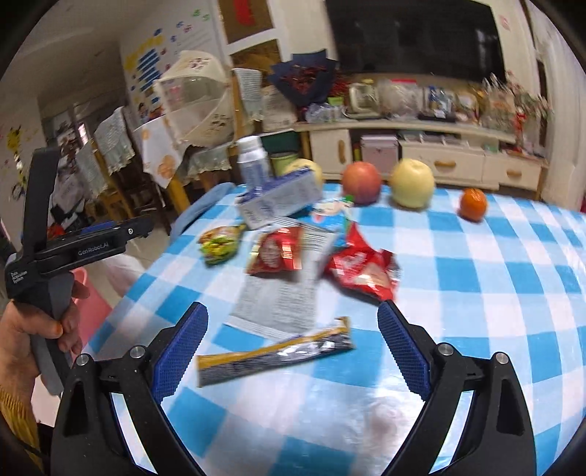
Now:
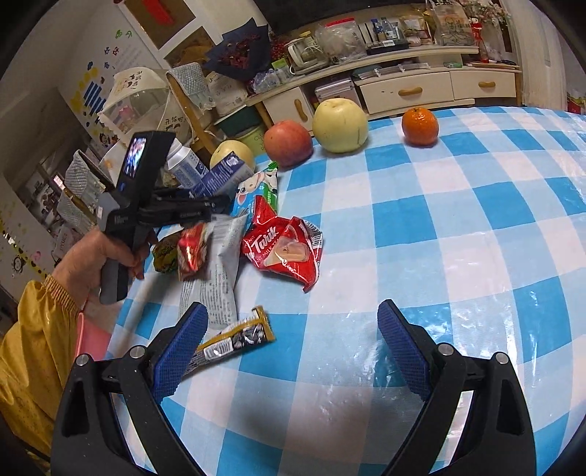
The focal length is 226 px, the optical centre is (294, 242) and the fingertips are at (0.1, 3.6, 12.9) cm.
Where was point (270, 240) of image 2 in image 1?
[359, 262]
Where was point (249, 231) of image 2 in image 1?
[339, 249]
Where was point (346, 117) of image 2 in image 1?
[424, 179]
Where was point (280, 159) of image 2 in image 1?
[355, 195]
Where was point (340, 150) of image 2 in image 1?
[407, 204]
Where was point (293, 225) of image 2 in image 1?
[383, 256]
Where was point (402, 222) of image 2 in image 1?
[457, 275]
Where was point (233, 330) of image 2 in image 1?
[318, 335]
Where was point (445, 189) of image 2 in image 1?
[487, 258]
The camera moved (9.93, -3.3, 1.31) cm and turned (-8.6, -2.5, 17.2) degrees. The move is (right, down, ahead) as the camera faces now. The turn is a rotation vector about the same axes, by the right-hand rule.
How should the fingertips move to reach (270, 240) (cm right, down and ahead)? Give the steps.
In image 1: (359, 262)
Lens distortion: small
Without the rotation = (359, 262) rotated by (8.6, 2.5, -17.2) degrees = (368, 207)
Shift in x = 368 - 270 = 98 px
Pixels from centre = 368 - 294 = 74 px
Depth = (focal length · move right - pixels from centre · move ahead) / shift = (226 · 9.93 - 74 · 1.31) / 98 = (2244.18 - 96.94) / 98 = 2147.24 / 98 = 21.9 cm
Right of the camera = (x - centre x) · depth / focal length = (270 - 294) · 21.9 / 226 = -2.3 cm
Down from the camera = (y - centre y) · depth / focal length = (240 - 242) · 21.9 / 226 = -0.2 cm
From the fingertips = (right, down, depth) - fingertips = (-2.3, -0.2, 21.9) - (0.1, 3.6, 12.9) = (-2.4, -3.8, 9.0) cm
Is that point where the fingertips would close? no
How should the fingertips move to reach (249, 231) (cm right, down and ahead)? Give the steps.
In image 1: (339, 249)
Lens distortion: small
Without the rotation = (339, 249) rotated by (8.6, 2.5, -17.2) degrees = (345, 200)
Shift in x = 345 - 249 = 96 px
Pixels from centre = 345 - 294 = 51 px
Depth = (focal length · move right - pixels from centre · move ahead) / shift = (226 · 9.93 - 51 · 1.31) / 96 = (2244.18 - 66.81) / 96 = 2177.37 / 96 = 22.7 cm
Right of the camera = (x - centre x) · depth / focal length = (249 - 294) · 22.7 / 226 = -4.5 cm
Down from the camera = (y - centre y) · depth / focal length = (231 - 242) · 22.7 / 226 = -1.1 cm
From the fingertips = (right, down, depth) - fingertips = (-4.5, -1.1, 22.7) - (0.1, 3.6, 12.9) = (-4.6, -4.7, 9.8) cm
Is that point where the fingertips would close? no
